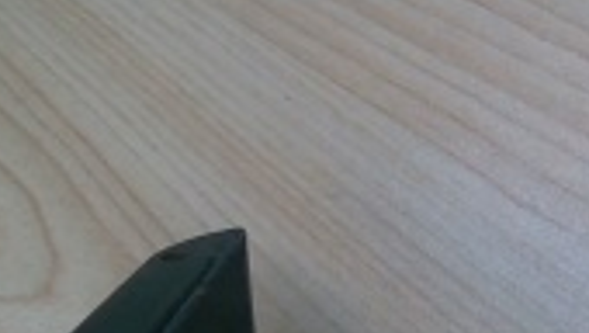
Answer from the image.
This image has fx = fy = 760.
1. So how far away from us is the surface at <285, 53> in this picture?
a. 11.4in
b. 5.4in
b. 5.4in
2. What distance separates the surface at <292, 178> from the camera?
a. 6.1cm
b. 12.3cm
b. 12.3cm
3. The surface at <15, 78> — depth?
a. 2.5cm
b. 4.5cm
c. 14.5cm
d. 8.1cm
c. 14.5cm
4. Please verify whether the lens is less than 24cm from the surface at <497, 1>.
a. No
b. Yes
b. Yes
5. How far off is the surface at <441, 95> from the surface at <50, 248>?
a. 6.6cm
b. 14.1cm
a. 6.6cm
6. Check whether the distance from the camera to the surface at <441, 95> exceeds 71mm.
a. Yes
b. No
a. Yes
